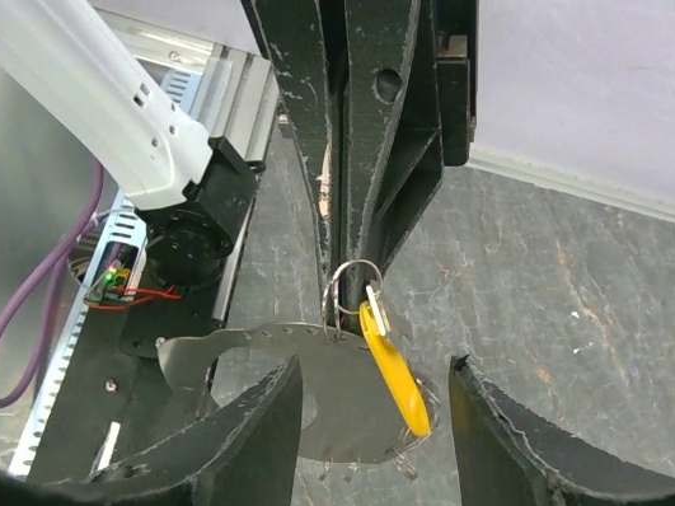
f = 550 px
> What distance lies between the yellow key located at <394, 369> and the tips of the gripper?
Distance is 2.7cm.
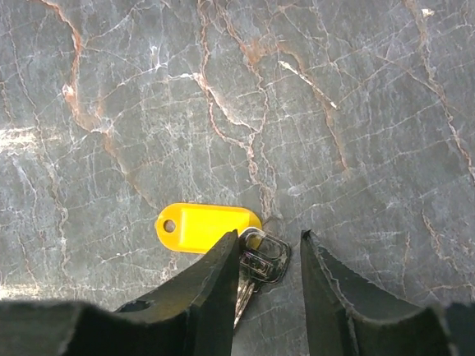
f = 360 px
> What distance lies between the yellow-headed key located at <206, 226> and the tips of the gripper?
Distance is 2.9cm.
